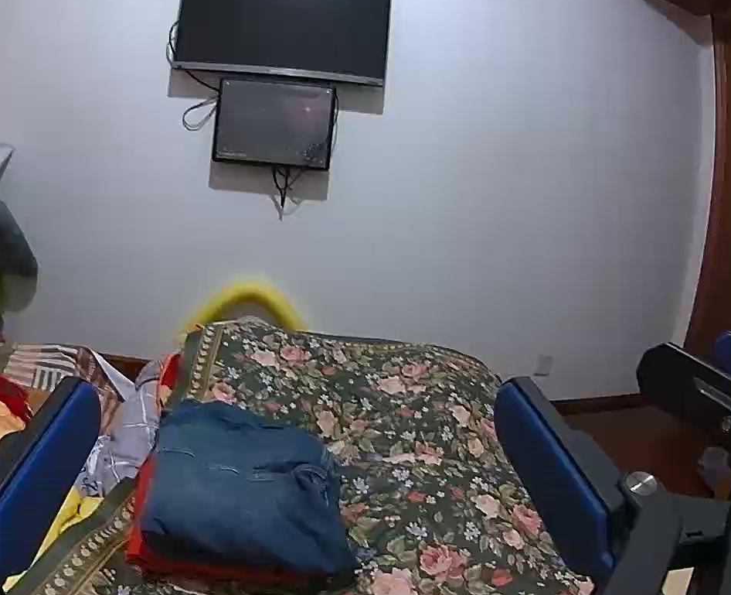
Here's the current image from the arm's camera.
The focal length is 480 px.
Input: I want the one farther from the camera, the red garment @ <188, 561> or the point at <227, 377>.
Output: The point at <227, 377> sits farther back.
